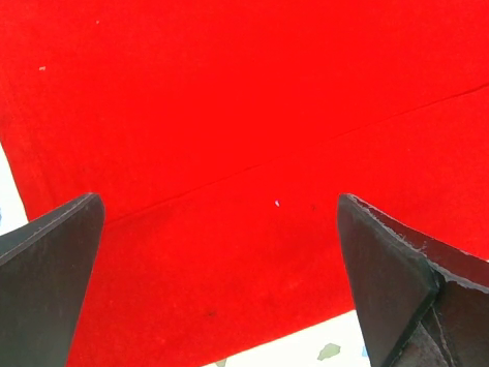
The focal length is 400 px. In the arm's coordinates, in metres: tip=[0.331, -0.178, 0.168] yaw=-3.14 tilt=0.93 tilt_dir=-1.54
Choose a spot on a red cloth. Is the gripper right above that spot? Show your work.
Red cloth: at (294, 47)
Going straight down, the gripper lands at: (233, 186)
Gap right in the image ≈ 0.045 m
Gap up in the image ≈ 0.105 m
Image right, in the arm's axes = (cos(yaw), sin(yaw)) = (cos(-3.14), sin(-3.14)) = (-1.000, -0.002)
Image up, in the arm's axes = (-sin(yaw), cos(yaw)) = (0.002, -1.000)
Move = gap right * image right + gap up * image up = 0.045 * (-1.000, -0.002) + 0.105 * (0.002, -1.000) = (-0.045, -0.105) m
Goal = tip + move = (0.331, -0.178) + (-0.045, -0.105) = (0.286, -0.283) m
Distance to move = sqrt((-0.045)^2 + (-0.105)^2) = 0.114 m
Lined up (within 0.02 m)? 0.114 >= 0.02, so no
